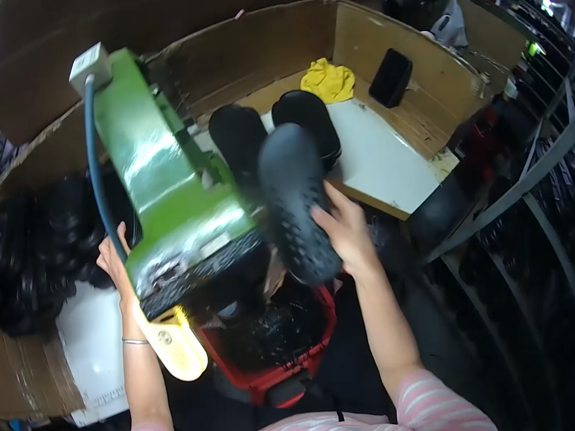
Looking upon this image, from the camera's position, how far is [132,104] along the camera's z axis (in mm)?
177

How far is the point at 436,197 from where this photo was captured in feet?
4.392

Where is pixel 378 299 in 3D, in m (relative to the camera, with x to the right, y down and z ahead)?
(0.130, 0.118, 0.330)

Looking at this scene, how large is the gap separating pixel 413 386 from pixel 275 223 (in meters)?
0.330

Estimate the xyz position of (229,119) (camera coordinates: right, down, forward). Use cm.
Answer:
(-13.5, -22.9, 56.4)

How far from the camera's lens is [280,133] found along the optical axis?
1.322 ft

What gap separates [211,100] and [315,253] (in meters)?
0.519

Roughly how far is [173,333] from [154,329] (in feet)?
0.054

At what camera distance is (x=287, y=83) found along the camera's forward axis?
0.684 m

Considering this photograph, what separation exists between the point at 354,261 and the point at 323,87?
0.532m

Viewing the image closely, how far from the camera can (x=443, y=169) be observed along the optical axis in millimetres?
551

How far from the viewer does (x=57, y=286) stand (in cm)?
36.2

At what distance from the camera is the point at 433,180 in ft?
1.769

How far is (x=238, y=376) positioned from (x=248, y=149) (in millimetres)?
852

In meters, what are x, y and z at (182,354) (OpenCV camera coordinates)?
(-0.079, 0.108, 0.162)

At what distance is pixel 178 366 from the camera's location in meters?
0.160

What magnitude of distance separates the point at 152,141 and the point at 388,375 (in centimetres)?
46.0

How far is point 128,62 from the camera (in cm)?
19.7
